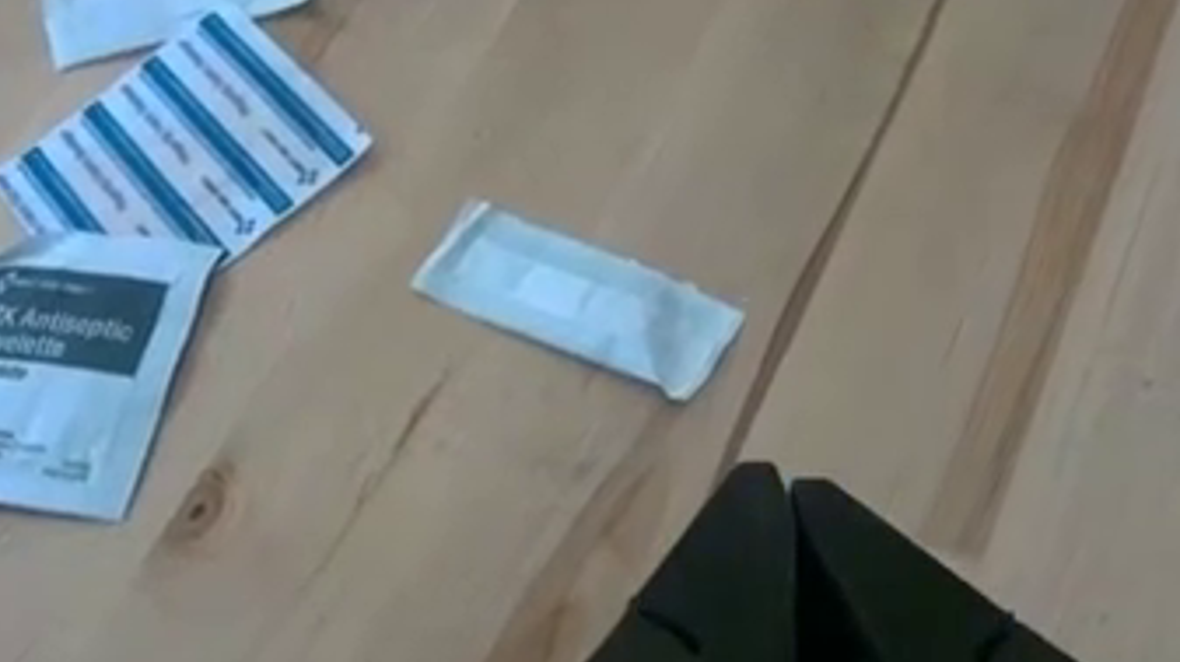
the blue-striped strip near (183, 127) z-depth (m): 0.24
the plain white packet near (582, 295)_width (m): 0.02
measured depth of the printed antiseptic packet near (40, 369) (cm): 21
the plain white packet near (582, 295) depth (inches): 8
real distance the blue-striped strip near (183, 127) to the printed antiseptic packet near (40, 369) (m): 0.06
